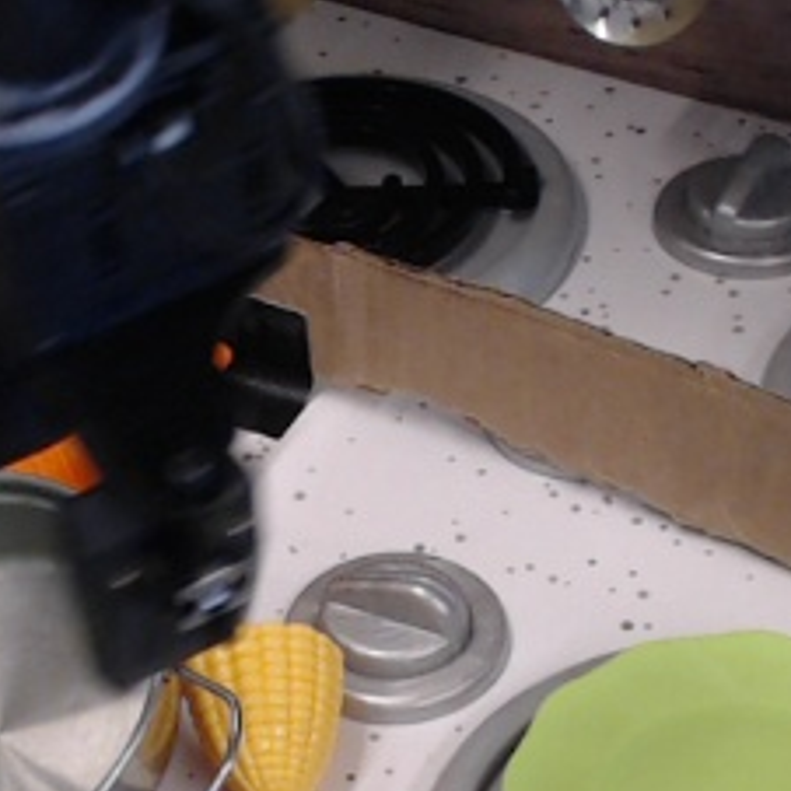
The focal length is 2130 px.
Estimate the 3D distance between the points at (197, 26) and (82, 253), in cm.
3.6
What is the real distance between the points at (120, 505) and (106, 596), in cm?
1.5
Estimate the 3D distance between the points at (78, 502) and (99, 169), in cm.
5.0
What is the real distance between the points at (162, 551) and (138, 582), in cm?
0.9
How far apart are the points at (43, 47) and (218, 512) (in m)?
0.08
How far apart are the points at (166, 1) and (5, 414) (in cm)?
12.3
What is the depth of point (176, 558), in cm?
31.3
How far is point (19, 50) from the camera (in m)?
0.27
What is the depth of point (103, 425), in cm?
30.3
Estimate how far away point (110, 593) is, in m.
0.32
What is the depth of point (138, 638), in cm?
34.8
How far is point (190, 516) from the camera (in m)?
0.30
